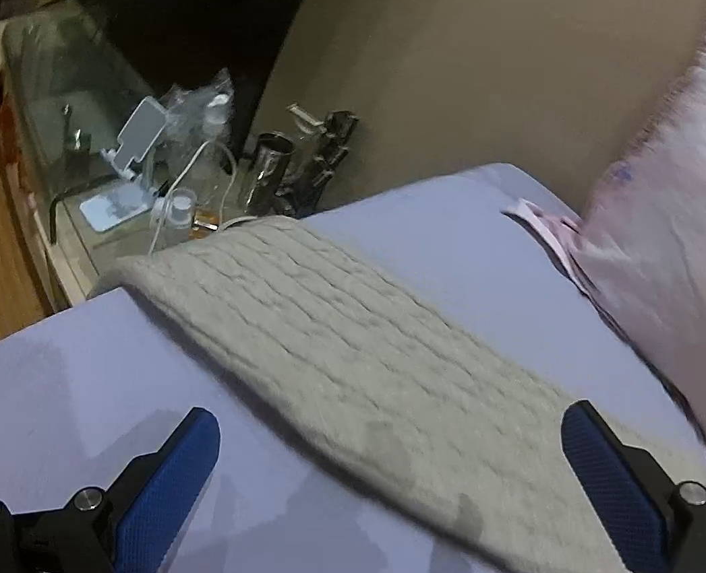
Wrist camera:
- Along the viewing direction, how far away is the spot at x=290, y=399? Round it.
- The camera sees the spot at x=290, y=399 at a depth of 14cm.
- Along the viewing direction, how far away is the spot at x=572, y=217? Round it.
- The camera sees the spot at x=572, y=217 at a depth of 39cm.
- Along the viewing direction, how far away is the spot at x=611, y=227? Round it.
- The camera sees the spot at x=611, y=227 at a depth of 28cm.
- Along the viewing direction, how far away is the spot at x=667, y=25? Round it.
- The camera sees the spot at x=667, y=25 at a depth of 29cm.
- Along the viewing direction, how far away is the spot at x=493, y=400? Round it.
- The camera sees the spot at x=493, y=400 at a depth of 18cm.
